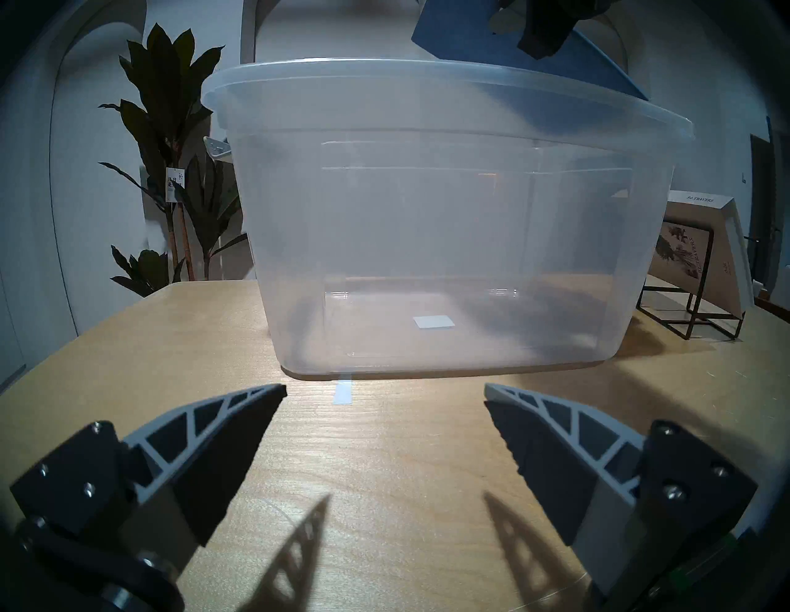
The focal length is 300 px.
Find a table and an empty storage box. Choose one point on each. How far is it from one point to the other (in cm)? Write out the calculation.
Table: pixel (386, 469), depth ≈ 17.2 cm
Empty storage box: pixel (426, 212), depth ≈ 20.8 cm
Difference across the image ≈ 16.5 cm
Depth difference = 20.8 − 17.2 = 3.6 cm
Distance = √(difference across the image² + depth difference²) = √(16.5² + 3.6²) = 16.9 cm
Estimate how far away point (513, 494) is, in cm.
15.3
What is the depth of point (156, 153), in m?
0.929
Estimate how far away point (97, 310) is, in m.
1.315
